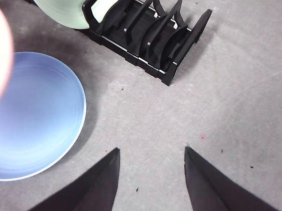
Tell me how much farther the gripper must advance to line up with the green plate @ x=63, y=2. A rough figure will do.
Approx. 29 centimeters.
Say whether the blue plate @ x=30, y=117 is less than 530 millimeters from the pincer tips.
Yes.
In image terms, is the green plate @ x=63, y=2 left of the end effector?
Yes.
